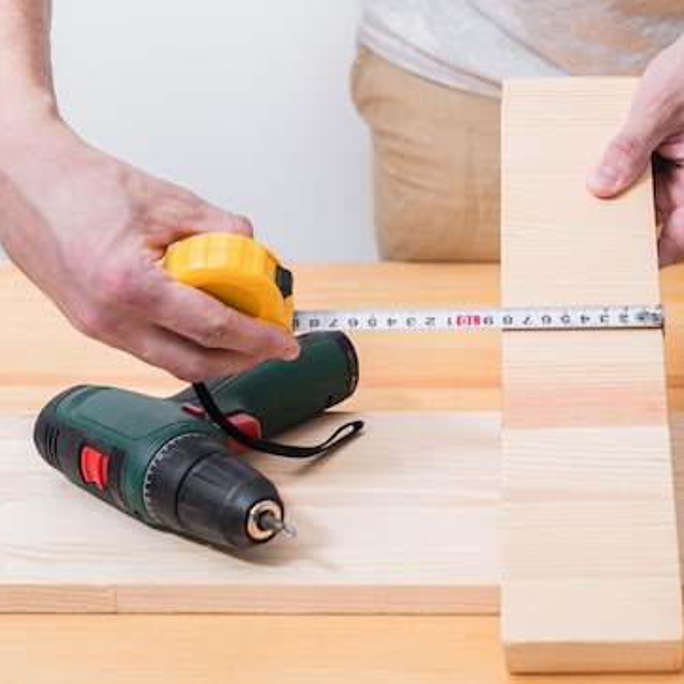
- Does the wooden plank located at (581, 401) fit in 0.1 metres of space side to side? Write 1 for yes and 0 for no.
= 1
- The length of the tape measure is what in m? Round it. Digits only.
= 0.24
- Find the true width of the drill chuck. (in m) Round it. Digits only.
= 0.04
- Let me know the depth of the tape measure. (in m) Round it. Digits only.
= 0.98
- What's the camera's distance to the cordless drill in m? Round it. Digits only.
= 0.98
